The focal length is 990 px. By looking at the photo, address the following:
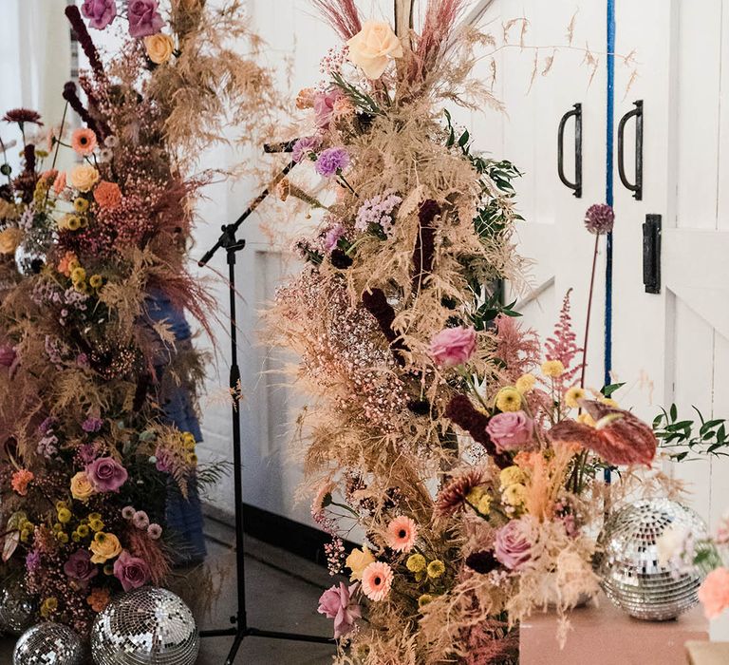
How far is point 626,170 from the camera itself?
7.40 ft

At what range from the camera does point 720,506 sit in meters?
2.11

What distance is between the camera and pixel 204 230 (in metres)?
3.89

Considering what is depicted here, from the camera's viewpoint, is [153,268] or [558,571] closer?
[558,571]

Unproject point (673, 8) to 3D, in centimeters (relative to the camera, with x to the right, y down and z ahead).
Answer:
(65, -69, 210)

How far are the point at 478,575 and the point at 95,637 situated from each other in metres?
1.29

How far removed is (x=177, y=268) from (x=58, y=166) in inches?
80.4

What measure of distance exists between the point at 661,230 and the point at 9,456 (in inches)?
69.3

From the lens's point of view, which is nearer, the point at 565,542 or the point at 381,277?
the point at 565,542

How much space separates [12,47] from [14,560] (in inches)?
98.9

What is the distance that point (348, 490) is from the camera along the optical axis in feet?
6.31

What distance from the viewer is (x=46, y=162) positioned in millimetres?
4246

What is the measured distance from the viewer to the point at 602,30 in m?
2.28

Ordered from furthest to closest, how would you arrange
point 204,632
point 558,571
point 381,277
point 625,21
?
1. point 204,632
2. point 625,21
3. point 381,277
4. point 558,571

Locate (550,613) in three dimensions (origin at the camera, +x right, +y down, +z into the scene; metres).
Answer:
(0.27, 0.41, 1.43)

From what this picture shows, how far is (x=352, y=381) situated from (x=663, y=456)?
600 mm

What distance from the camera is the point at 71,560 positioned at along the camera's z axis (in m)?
2.58

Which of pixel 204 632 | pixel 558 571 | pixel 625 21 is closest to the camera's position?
pixel 558 571

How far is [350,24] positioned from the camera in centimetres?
181

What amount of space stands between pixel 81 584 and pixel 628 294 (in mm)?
1579

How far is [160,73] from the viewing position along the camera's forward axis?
98.3 inches

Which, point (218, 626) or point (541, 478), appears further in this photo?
point (218, 626)

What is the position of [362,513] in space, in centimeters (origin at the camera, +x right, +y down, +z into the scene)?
(0, 36, 199)
